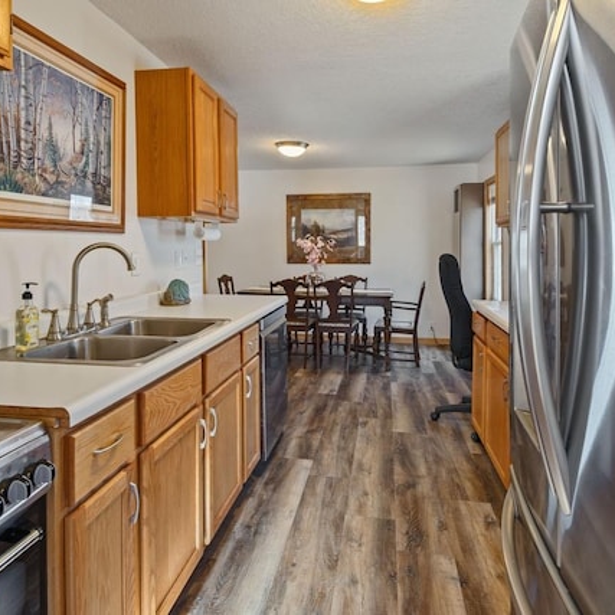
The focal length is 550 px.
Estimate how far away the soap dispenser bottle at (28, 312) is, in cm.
172.2
